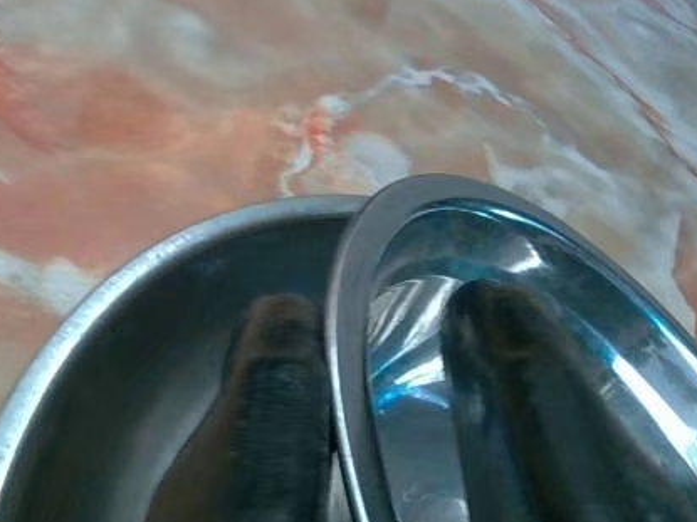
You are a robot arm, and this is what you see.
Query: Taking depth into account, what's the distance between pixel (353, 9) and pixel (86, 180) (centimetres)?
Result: Approximately 18.2 cm
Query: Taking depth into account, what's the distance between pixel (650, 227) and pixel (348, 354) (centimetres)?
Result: Approximately 25.2 cm
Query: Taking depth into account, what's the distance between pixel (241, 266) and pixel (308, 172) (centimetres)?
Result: Approximately 7.6 cm
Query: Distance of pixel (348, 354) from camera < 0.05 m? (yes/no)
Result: No
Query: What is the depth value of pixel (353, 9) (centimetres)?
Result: Approximately 32.1 cm
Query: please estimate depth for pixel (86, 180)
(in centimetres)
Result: Approximately 18.3 cm
